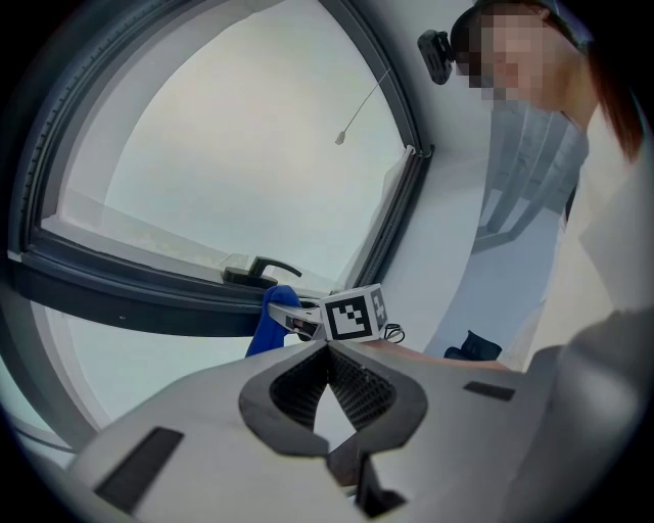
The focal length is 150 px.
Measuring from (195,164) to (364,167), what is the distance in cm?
44.4

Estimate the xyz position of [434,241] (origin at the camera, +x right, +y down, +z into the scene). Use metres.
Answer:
(0.403, -0.079, 0.497)

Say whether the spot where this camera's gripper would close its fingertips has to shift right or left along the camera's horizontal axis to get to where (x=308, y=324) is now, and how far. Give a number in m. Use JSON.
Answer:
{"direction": "left", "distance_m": 0.034}

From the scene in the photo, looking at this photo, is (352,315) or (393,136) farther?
(393,136)

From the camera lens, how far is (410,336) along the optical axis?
461 mm

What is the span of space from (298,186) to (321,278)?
0.283m

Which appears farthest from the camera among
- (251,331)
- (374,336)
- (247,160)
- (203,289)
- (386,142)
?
(386,142)

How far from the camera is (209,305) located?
0.202 metres

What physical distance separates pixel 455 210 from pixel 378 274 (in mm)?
392

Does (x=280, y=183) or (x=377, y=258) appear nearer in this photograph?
(x=280, y=183)

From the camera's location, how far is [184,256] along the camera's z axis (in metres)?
0.215

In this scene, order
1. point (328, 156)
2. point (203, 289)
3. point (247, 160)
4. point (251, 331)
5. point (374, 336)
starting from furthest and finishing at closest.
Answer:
point (328, 156) > point (251, 331) > point (247, 160) > point (203, 289) > point (374, 336)

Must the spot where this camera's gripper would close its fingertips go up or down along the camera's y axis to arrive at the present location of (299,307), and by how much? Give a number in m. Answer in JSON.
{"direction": "down", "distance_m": 0.025}

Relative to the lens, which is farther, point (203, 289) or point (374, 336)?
point (203, 289)

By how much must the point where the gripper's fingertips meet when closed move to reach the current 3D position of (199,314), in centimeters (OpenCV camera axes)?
(-20.7, 2.8, 8.8)

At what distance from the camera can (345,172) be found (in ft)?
1.295

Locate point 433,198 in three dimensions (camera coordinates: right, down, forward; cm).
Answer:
(44.6, -26.6, 53.3)

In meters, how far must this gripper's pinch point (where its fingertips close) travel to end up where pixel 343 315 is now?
0.079

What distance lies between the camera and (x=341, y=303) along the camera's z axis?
188 mm

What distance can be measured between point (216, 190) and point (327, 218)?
27.6cm

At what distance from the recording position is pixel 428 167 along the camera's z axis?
569 mm

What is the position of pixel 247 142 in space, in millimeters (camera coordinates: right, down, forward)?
(-138, -214, 216)

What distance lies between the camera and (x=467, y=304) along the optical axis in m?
1.013

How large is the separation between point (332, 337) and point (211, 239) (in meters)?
0.262

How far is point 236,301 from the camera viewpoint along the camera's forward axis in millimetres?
245

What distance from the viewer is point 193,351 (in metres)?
0.259

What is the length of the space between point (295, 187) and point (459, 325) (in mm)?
1564
